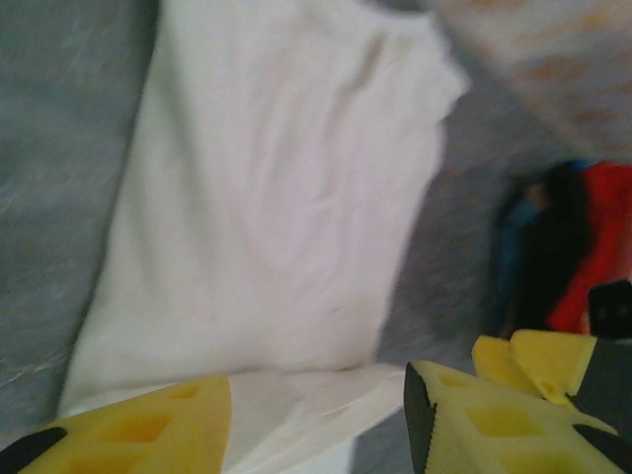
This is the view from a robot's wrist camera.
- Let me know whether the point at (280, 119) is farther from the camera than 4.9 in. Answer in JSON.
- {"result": true}
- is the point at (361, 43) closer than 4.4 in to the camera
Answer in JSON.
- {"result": false}
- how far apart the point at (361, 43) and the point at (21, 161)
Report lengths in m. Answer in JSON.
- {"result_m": 0.212}
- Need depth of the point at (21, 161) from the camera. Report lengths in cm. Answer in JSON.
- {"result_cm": 15.5}
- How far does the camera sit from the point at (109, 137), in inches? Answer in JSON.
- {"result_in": 6.8}
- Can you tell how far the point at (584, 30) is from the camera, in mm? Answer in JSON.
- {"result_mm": 326}
